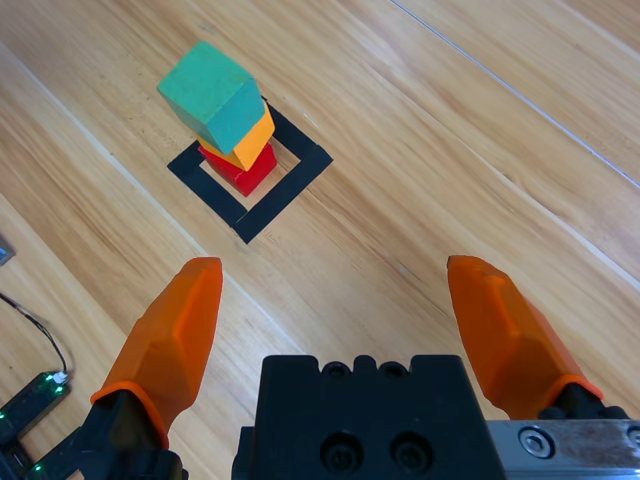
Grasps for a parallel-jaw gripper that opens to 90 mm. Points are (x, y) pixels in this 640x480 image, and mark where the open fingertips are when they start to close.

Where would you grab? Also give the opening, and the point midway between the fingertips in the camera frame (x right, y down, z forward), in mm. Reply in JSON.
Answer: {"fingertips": [[166, 133], [268, 82]], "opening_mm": 73, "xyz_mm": [-65, -90, 249]}

